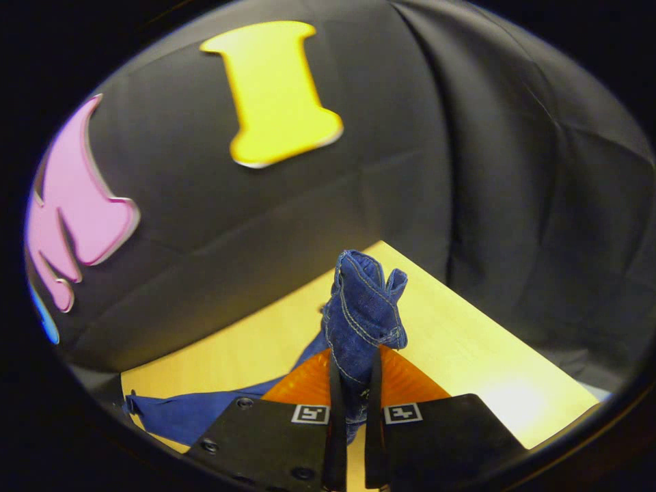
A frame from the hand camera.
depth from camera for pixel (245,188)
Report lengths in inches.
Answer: 11.0
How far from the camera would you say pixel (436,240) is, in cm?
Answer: 56.7
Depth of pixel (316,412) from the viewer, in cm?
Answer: 5.9
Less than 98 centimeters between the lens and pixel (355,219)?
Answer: yes
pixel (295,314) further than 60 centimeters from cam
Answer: no
